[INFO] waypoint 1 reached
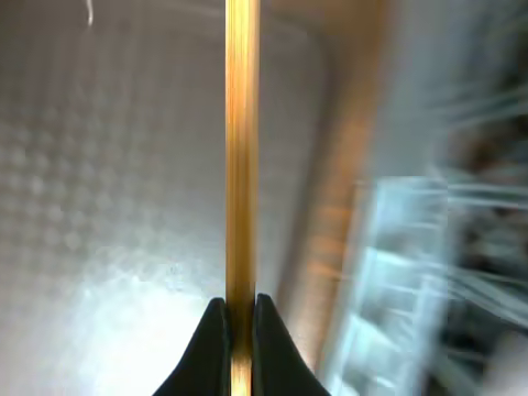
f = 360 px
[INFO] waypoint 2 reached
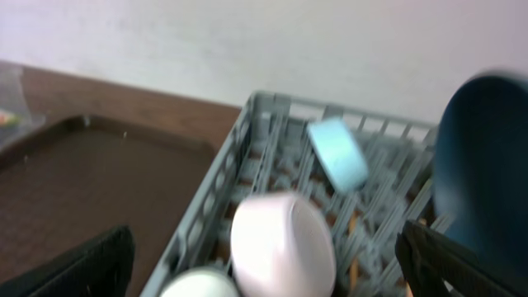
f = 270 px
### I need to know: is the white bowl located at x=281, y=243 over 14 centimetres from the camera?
yep

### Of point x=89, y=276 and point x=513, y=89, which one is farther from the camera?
point x=513, y=89

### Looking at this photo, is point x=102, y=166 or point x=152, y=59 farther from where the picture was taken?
point x=152, y=59

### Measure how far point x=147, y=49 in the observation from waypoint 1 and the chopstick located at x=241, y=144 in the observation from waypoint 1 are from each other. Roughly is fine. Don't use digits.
twenty-one centimetres

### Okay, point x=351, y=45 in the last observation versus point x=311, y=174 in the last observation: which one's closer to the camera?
point x=311, y=174 in the last observation

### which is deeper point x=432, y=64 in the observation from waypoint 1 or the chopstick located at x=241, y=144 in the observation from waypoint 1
point x=432, y=64 in the observation from waypoint 1

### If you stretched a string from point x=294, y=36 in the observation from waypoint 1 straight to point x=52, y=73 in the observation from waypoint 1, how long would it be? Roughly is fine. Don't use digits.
eighteen centimetres

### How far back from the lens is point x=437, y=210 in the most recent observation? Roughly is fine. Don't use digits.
thirty-three centimetres

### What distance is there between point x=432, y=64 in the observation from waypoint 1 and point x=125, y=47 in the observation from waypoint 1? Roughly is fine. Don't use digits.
twenty-two centimetres

